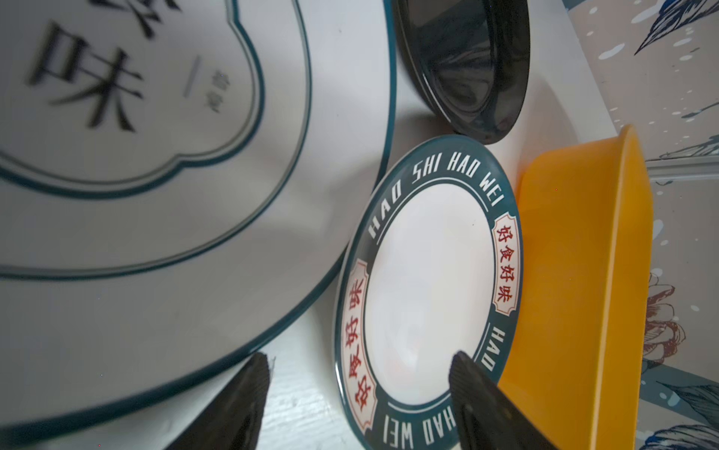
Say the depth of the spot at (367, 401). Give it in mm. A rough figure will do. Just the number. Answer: 123
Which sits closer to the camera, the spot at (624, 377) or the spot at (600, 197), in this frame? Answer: spot at (600, 197)
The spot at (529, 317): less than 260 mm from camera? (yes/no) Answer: Yes.
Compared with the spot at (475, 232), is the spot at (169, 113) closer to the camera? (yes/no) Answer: Yes.
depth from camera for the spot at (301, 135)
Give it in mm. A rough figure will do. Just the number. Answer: 109
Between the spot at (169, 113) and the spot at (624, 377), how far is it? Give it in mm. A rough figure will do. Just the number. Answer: 476
